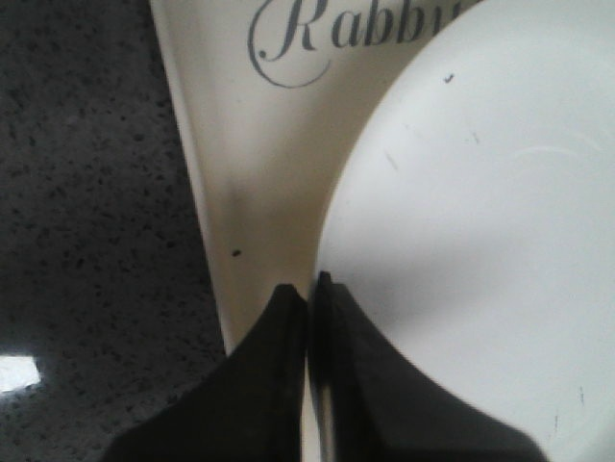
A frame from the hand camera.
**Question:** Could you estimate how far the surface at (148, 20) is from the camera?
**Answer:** approx. 14.2 cm

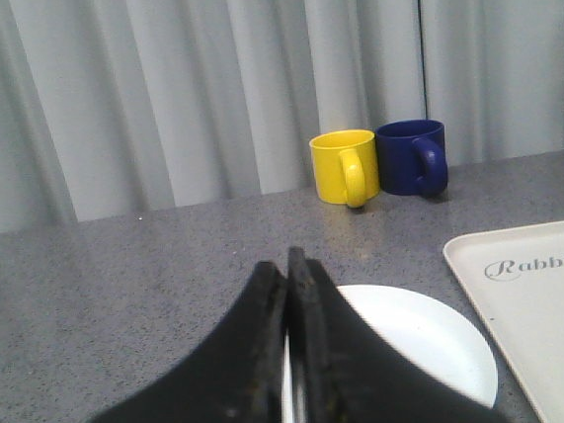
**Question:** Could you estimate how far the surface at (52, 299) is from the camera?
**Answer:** approx. 53.5 cm

